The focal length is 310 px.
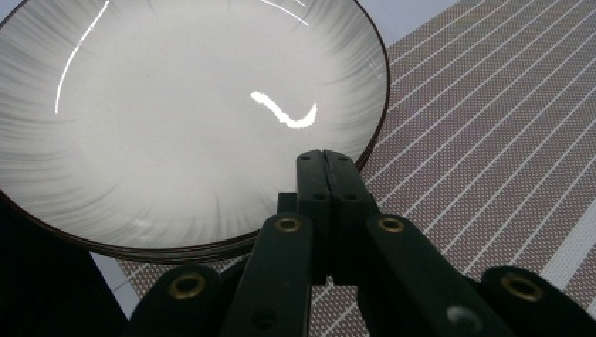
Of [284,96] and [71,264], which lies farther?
[284,96]

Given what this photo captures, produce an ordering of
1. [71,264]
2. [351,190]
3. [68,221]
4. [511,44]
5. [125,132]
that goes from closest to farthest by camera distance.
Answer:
[351,190] → [68,221] → [71,264] → [125,132] → [511,44]

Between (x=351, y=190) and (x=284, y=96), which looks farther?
(x=284, y=96)

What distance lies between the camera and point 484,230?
0.522 ft

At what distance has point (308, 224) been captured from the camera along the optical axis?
7.2 cm

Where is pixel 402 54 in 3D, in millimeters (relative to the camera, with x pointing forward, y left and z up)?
(215, -73, 80)

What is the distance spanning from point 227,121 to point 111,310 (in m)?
0.108

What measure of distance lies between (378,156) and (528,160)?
3.52 inches

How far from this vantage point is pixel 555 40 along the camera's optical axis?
0.755 ft

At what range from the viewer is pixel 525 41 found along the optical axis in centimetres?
22.8

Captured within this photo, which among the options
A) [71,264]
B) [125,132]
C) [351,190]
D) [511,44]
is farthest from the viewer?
[511,44]

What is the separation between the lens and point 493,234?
158 millimetres

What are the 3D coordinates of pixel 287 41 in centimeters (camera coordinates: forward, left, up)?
(19.8, 0.7, 8.2)

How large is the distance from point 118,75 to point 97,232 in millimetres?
107

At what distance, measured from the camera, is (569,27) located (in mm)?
238

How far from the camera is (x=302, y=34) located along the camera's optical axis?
0.646 feet

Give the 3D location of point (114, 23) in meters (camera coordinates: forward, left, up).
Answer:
(0.188, 0.114, 0.090)

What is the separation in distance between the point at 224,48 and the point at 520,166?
0.192 meters

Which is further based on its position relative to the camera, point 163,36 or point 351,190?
point 163,36

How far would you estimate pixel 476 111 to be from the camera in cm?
19.5

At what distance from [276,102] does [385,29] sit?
0.109 metres

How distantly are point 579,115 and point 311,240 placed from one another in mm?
226

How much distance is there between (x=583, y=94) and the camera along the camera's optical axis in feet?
0.677
